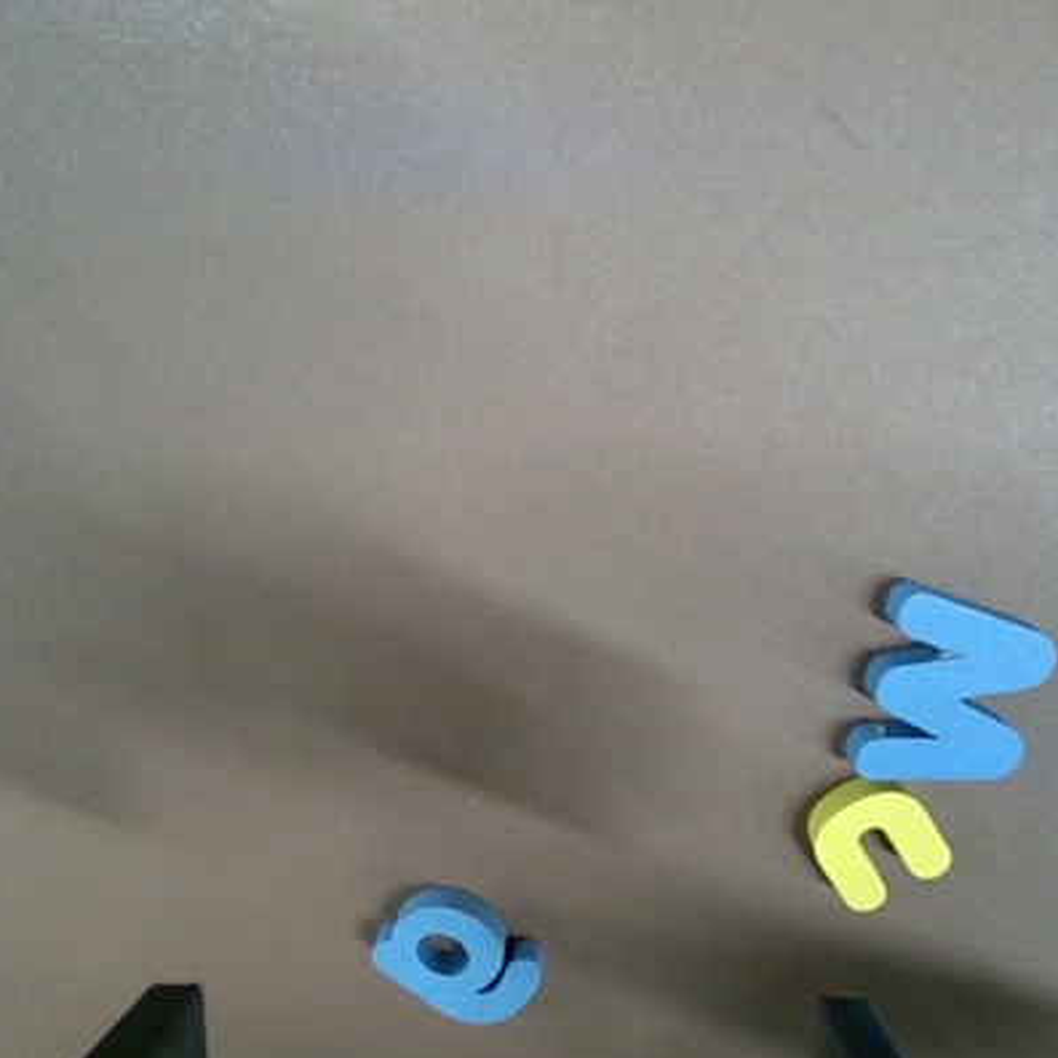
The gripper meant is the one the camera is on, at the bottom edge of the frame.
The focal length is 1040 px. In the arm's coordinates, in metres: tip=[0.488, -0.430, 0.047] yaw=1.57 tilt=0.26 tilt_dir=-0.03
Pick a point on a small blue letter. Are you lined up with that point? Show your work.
Small blue letter: at (458, 952)
Spot straight below the gripper: (528, 864)
Gap right in the image ~ -0.016 m
Gap up in the image ~ -0.021 m
Image right, in the arm's axes = (cos(yaw), sin(yaw)) = (cos(1.57), sin(1.57)) = (0.001, 1.000)
Image up, in the arm's axes = (-sin(yaw), cos(yaw)) = (-1.000, 0.001)
Move = gap right * image right + gap up * image up = -0.016 * (0.001, 1.000) + (-0.021) * (-1.000, 0.001) = (0.021, -0.016) m
Goal = tip + move = (0.488, -0.430) + (0.021, -0.016) = (0.509, -0.446) m
Distance to move = sqrt(0.021**2 + (-0.016)**2) = 0.026 m
Lined up (within 0.02 m)? 0.026 >= 0.02, so no
